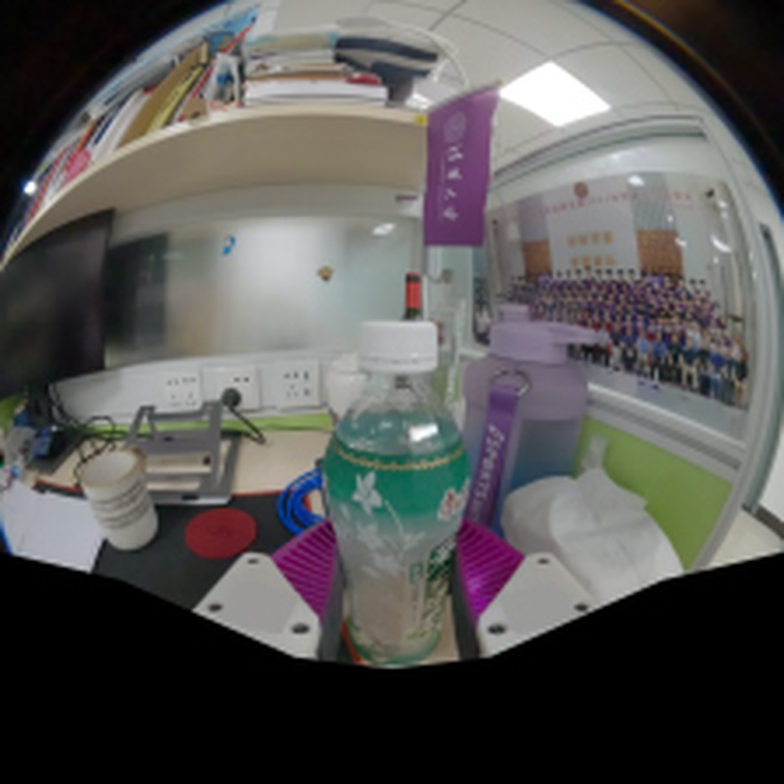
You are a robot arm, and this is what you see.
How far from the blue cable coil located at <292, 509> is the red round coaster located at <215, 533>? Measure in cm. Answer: 9.6 centimeters
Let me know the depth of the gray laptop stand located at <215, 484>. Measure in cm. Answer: 33.6 centimeters
